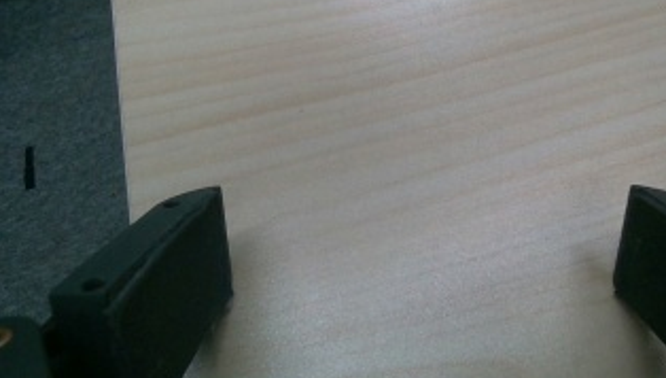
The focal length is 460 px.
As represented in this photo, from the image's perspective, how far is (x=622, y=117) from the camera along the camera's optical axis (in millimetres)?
113

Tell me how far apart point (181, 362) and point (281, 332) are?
24 mm

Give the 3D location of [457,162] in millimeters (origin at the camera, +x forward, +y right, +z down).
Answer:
(111, 31, -7)

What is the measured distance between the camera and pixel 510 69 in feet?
0.406

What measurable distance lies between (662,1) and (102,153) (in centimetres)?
94.6

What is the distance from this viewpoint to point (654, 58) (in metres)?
0.122

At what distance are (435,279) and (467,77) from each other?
58mm

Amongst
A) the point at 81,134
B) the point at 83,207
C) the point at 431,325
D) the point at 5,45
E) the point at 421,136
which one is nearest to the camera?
the point at 431,325

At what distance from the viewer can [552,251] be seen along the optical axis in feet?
0.324

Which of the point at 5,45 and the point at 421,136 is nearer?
the point at 421,136

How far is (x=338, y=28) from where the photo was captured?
13.6 cm

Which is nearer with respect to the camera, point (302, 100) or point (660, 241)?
point (660, 241)

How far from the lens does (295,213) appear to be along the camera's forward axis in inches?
4.28

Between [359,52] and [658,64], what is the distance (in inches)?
3.35

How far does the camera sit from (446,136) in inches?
4.53

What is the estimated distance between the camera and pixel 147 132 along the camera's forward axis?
12.4 centimetres

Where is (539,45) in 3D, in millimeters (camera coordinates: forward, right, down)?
(127, 60, -41)

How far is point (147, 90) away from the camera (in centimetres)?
13.1

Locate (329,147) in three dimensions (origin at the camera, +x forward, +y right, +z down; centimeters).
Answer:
(11.7, -0.1, -1.0)

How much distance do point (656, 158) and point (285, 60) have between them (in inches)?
3.99

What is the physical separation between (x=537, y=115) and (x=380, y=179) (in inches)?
1.80

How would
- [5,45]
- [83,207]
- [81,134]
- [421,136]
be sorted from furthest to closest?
[5,45] → [81,134] → [83,207] → [421,136]
